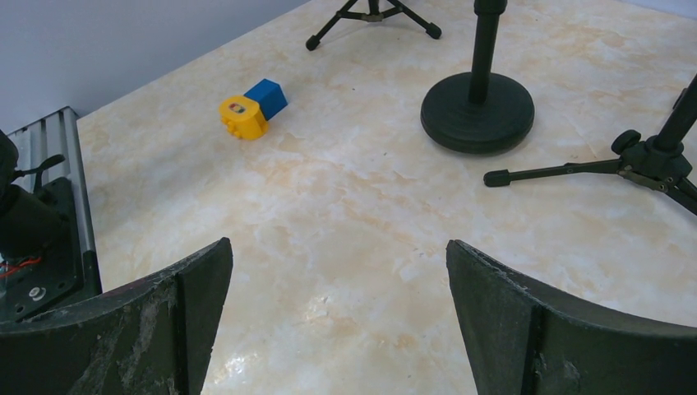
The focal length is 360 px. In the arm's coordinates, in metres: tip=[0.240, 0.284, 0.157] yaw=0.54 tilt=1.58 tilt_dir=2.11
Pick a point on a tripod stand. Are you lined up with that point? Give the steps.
Tripod stand: pixel (652, 164)
Going straight down, the gripper lands at: (381, 357)
Error right in the image ≈ 0.220 m
Error up in the image ≈ 0.114 m
Image right, in the arm's axes = (cos(yaw), sin(yaw)) = (cos(0.54), sin(0.54)) = (0.858, 0.514)
Image up, in the arm's axes = (-sin(yaw), cos(yaw)) = (-0.514, 0.858)
Move = error right × image right + error up × image up = 0.220 × (0.858, 0.514) + 0.114 × (-0.514, 0.858) = (0.130, 0.211) m
Target = tip + move = (0.240, 0.284) + (0.130, 0.211) = (0.370, 0.495) m
Length of the move = √(0.130² + 0.211²) = 0.248 m
Lined up (within 0.02 m)? 0.248 ≥ 0.02, so no
